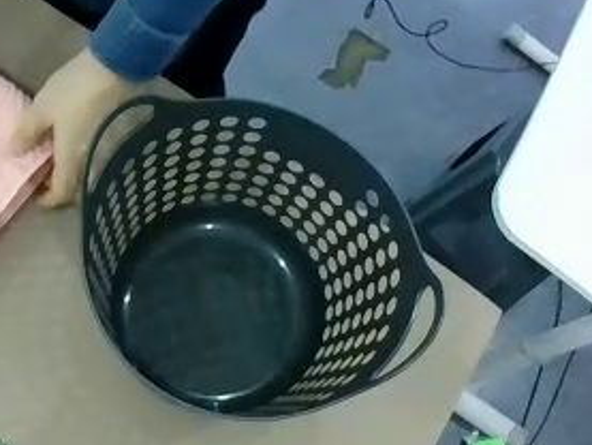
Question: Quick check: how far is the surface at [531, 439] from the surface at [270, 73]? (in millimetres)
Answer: 1088 millimetres

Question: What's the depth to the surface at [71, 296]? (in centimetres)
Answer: 70.2 centimetres

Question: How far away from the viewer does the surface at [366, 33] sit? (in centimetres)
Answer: 200.4 centimetres

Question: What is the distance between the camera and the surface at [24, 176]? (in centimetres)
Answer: 69.3 centimetres

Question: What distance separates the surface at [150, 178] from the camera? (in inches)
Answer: 25.1 inches

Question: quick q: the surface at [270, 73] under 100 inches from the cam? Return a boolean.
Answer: true

